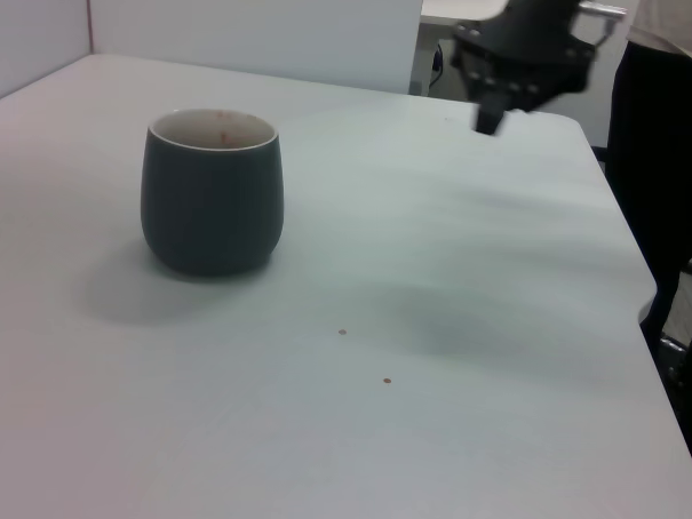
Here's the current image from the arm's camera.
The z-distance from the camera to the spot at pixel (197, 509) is 283 millimeters.
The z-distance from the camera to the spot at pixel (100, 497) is 283 millimeters.
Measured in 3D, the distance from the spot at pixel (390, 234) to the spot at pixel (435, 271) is 56 millimeters.
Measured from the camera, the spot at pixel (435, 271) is 471 millimeters away.
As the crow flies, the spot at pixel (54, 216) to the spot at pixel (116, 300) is 118 millimeters.
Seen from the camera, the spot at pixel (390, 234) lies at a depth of 512 millimeters.
